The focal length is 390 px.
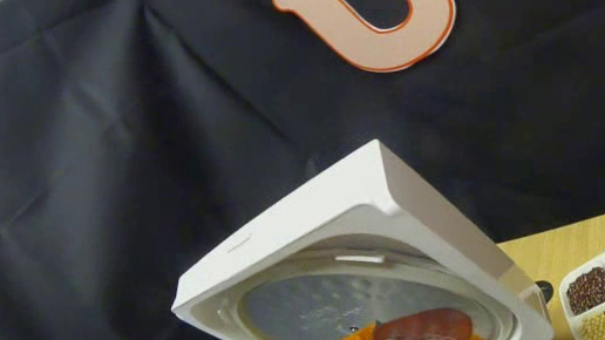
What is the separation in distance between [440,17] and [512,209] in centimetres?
50.4

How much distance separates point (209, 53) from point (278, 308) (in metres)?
0.881

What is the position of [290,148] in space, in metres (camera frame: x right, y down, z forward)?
(-0.033, -0.062, 0.965)

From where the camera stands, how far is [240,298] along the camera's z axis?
0.730 feet

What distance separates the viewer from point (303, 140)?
3.217ft

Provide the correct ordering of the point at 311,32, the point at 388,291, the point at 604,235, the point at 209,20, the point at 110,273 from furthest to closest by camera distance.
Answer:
the point at 209,20
the point at 311,32
the point at 110,273
the point at 604,235
the point at 388,291

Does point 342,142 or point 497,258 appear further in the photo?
point 342,142

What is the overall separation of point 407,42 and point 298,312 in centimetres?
53.6

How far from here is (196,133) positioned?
85.7cm

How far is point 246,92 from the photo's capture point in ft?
3.197

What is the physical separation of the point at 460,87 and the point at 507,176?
24.3cm

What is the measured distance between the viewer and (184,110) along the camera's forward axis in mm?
871

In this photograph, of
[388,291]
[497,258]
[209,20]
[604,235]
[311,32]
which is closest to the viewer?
[497,258]

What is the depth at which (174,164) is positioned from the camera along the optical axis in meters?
0.788

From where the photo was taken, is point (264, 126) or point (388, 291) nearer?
point (388, 291)

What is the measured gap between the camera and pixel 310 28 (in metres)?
0.698

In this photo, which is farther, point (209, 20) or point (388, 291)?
point (209, 20)

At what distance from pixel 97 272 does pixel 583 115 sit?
0.892 m

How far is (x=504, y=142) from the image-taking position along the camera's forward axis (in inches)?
24.23

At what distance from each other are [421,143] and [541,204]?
0.988 ft

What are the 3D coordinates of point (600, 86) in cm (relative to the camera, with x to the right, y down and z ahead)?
(43.8, -14.6, 41.9)

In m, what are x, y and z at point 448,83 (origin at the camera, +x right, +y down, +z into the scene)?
(0.249, -0.173, 0.603)

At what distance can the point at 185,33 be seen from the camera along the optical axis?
0.945 metres
